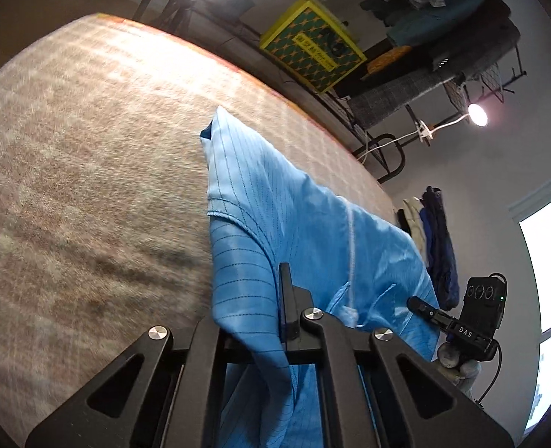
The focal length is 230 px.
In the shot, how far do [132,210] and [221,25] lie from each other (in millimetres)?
818

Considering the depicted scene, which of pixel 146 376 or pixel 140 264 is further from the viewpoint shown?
pixel 140 264

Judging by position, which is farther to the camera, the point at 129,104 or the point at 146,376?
the point at 129,104

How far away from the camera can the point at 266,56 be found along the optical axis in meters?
0.670

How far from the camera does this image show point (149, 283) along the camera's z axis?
0.432 feet

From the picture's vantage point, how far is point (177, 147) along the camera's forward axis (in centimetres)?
18.4

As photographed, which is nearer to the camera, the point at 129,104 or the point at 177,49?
the point at 129,104

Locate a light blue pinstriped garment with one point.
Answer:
[305, 229]

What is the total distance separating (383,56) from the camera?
657mm

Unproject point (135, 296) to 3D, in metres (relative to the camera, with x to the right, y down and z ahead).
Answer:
(-0.089, 0.048, 0.122)

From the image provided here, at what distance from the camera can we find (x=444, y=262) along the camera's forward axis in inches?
16.91

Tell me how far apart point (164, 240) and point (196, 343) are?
105 mm

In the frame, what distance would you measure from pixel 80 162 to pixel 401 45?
0.834 m

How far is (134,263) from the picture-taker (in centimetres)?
12.9

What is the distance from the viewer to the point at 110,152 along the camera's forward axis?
0.459 feet

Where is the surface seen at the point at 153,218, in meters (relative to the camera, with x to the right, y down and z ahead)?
(-0.088, -0.003, 0.150)

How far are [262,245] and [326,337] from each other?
0.049 m

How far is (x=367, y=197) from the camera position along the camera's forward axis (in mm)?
455
